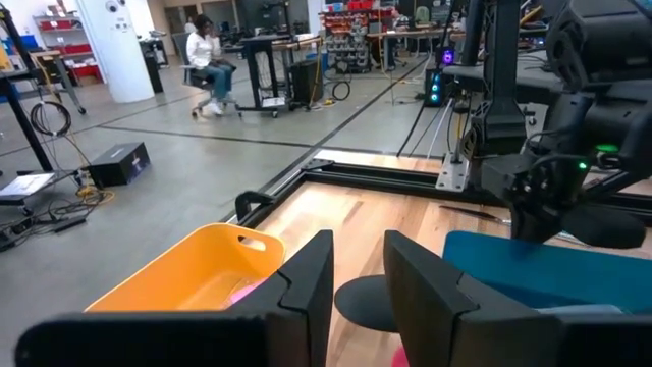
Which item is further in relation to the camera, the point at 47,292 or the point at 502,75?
the point at 47,292

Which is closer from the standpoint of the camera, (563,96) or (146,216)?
(563,96)

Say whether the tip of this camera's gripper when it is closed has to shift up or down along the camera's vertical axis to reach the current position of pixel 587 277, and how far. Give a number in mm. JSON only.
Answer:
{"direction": "down", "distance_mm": 82}

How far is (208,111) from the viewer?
15.427 feet

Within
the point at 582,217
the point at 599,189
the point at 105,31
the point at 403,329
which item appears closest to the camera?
the point at 403,329

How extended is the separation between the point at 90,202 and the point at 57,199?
0.359 m

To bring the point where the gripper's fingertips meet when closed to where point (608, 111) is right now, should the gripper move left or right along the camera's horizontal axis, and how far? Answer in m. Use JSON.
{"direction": "right", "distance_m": 0.248}

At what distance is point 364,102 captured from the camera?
4472 mm

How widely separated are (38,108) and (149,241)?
5.330 ft

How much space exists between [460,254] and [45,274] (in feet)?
7.714

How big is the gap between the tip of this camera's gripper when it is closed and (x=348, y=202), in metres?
0.535

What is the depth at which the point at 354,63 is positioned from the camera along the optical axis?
5.418m

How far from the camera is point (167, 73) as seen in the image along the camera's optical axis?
6249mm

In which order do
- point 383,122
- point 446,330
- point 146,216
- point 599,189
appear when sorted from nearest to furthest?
point 446,330
point 599,189
point 146,216
point 383,122

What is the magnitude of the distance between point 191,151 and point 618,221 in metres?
3.568

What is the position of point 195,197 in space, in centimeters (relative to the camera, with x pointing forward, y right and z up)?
(253.8, -103.2, -8.3)

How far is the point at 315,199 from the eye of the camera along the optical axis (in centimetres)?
66.6

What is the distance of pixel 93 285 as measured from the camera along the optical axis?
1.768 metres

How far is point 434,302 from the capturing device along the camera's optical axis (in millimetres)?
67

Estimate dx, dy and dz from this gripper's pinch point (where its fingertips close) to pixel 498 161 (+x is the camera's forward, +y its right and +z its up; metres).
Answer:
(0.269, 0.186, 0.048)

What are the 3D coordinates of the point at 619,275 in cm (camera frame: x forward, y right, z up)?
(35.0, 31.2, -9.6)

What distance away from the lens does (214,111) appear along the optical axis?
4472 mm

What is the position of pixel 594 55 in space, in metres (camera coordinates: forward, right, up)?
(0.315, 0.256, 0.126)

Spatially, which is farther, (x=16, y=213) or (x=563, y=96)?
(x=16, y=213)

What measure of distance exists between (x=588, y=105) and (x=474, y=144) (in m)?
0.229

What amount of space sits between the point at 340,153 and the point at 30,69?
2.920 metres

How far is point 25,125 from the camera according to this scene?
272.8cm
